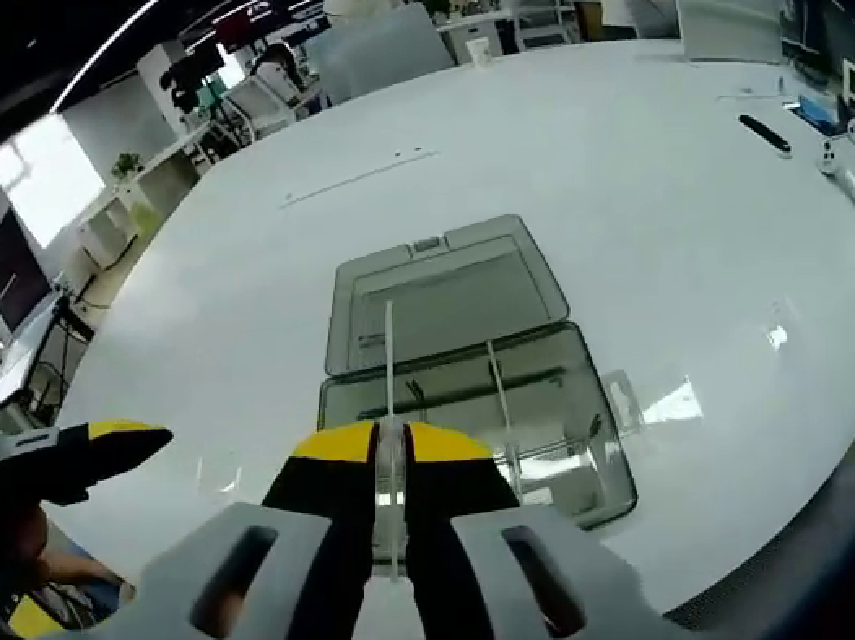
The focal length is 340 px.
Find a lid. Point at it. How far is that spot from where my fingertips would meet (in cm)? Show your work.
Where the fingertips would meet: pixel (407, 412), depth ≈ 12.8 cm
Lid: pixel (475, 285), depth ≈ 25.9 cm
Forward = object depth - fingertip depth = 25.9 - 12.8 = 13.1 cm
Right of the fingertips ≈ 6.3 cm
Down from the fingertips ≈ -4.5 cm
Straight-line distance = sqrt(forward^2 + right^2 + down^2) = sqrt(13.1^2 + 6.3^2 + (-4.5)^2) = 15.2 cm
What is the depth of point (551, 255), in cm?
27.5
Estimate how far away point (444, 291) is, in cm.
26.7
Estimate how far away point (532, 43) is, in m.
2.136
